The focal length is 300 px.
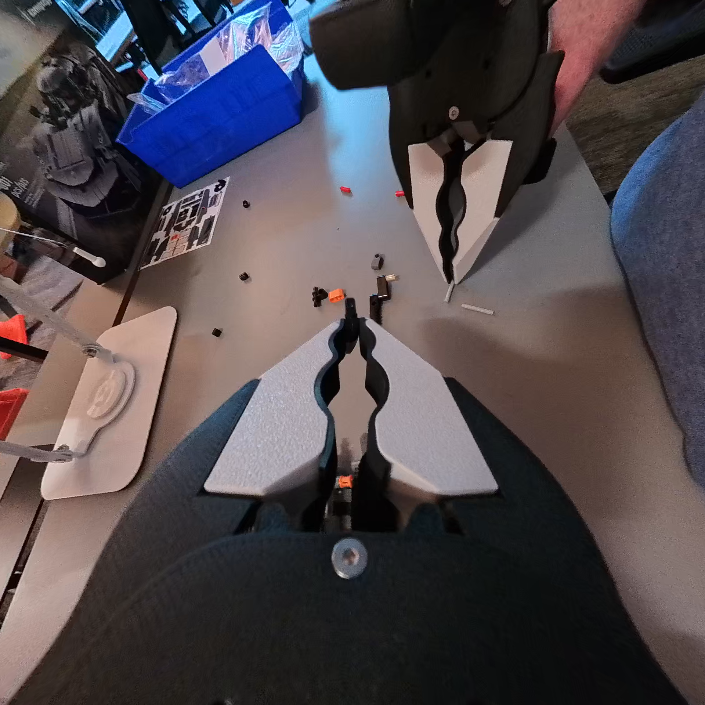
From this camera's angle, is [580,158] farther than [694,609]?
Yes

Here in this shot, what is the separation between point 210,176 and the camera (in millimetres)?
520

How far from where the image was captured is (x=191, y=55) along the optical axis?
528 mm

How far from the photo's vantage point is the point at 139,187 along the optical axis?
55.0cm

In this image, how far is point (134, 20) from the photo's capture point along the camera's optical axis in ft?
5.108

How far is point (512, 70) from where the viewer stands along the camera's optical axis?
136 millimetres

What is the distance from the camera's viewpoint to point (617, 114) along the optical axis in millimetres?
1082

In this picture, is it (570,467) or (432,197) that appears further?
(432,197)

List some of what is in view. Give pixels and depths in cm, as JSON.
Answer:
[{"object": "blue bin", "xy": [213, 114], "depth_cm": 44.3}, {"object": "sticker sheet", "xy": [187, 225], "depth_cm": 48.1}, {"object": "built model", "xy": [345, 482], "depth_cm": 18.9}]

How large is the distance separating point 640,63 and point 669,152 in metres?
0.172

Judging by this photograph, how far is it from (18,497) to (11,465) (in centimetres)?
6.6

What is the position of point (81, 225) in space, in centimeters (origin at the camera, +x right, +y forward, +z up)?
(-40.9, 44.7, 19.2)

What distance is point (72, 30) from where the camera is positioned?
0.493m

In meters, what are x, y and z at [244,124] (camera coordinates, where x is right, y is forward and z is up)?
(-0.168, 0.460, 0.354)

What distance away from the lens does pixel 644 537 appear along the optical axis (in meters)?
0.147

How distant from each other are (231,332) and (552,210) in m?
0.324

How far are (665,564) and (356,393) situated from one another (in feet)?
0.621

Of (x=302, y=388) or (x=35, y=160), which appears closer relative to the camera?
(x=302, y=388)
